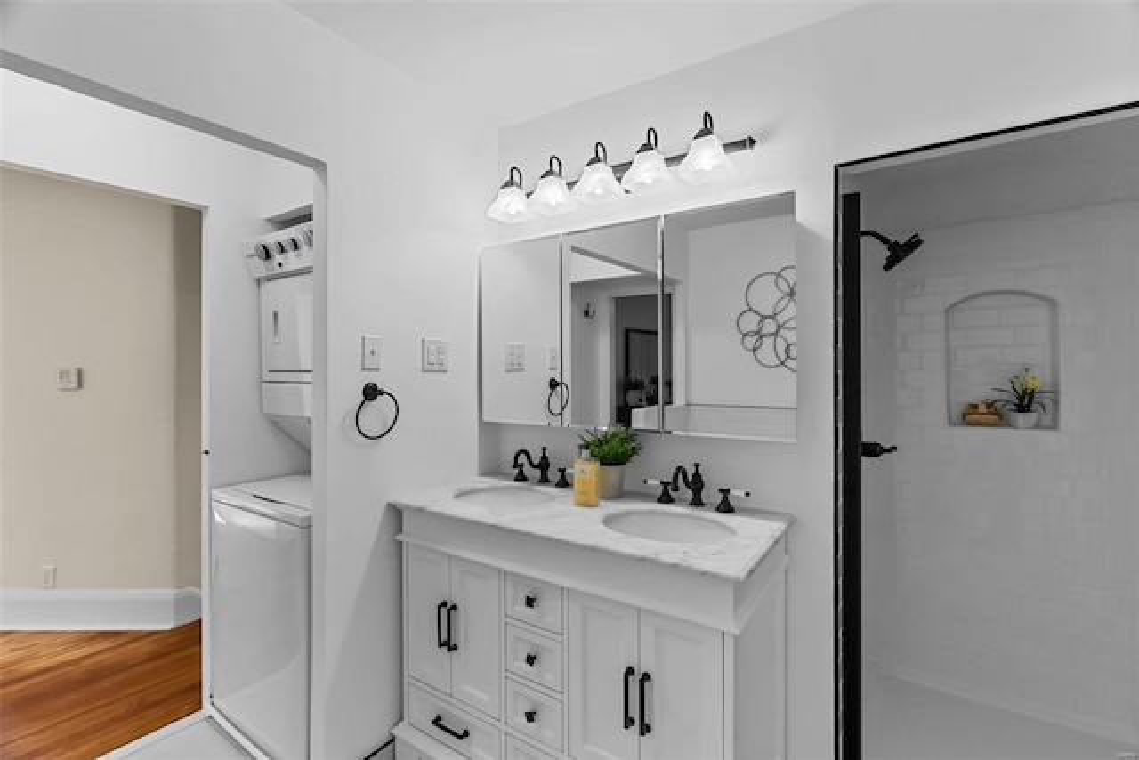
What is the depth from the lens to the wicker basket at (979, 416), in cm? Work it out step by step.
Opposite edges: (961, 414), (1002, 416)
Physical span across the line of sight ~ 16.3 cm
Span in the image = sqrt((1002 - 961)**2 + (416 - 414)**2) = 41 px
Focal length ~ 570 px
Depth = focal length * physical span / span in the image = 570 * 16.3 / 41 = 226.6 cm
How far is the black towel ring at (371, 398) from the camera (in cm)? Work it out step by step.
Opposite edges: (372, 382), (372, 441)
Physical span across the line of sight ~ 19.1 cm
Span in the image = 441 - 382 = 59 px
Depth = focal length * physical span / span in the image = 570 * 19.1 / 59 = 184.5 cm
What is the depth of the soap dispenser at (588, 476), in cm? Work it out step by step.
Opposite edges: (585, 445), (585, 507)
Physical span across the line of sight ~ 20.1 cm
Span in the image = 507 - 445 = 62 px
Depth = focal length * physical span / span in the image = 570 * 20.1 / 62 = 184.8 cm
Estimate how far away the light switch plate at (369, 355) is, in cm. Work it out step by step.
Opposite edges: (371, 334), (370, 371)
Physical span across the line of sight ~ 11.9 cm
Span in the image = sqrt((371 - 370)**2 + (371 - 334)**2) = 37 px
Depth = focal length * physical span / span in the image = 570 * 11.9 / 37 = 183.3 cm
